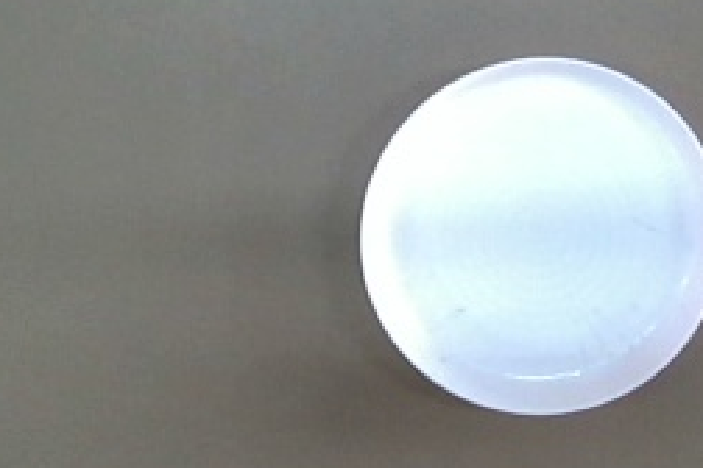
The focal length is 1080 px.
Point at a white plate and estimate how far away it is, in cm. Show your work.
Pixel: (539, 229)
Edges: (542, 59), (542, 413)
Apparent size = 413 - 59 = 354 px
True size ~ 18.4 cm
Distance from the camera = focal length * true size / apparent size = 1080 * 18.4 / 354 = 56.1 cm
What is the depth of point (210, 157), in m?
0.558
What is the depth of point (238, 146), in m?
0.557
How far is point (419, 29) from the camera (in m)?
0.547
